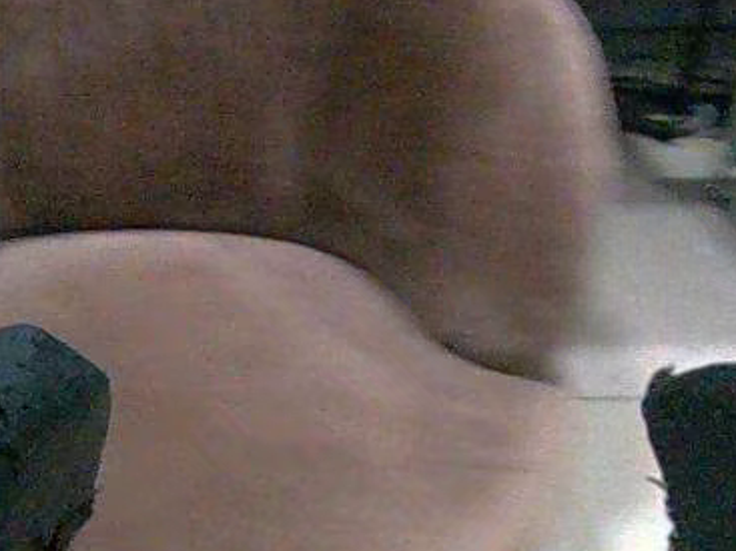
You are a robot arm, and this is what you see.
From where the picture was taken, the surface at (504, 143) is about 0.63 m away.
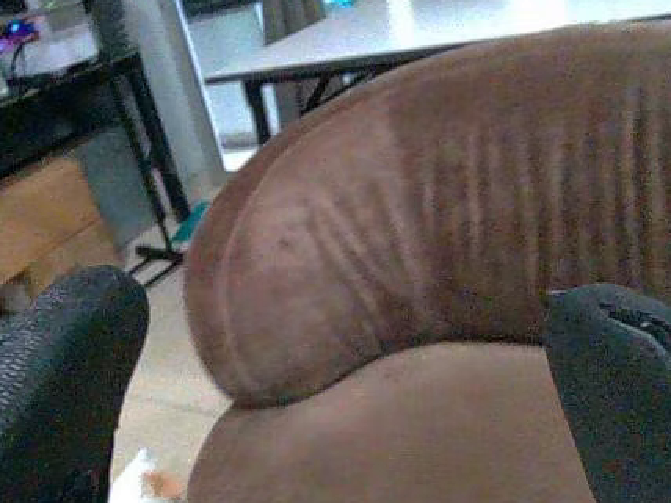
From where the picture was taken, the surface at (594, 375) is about 0.09 m away.
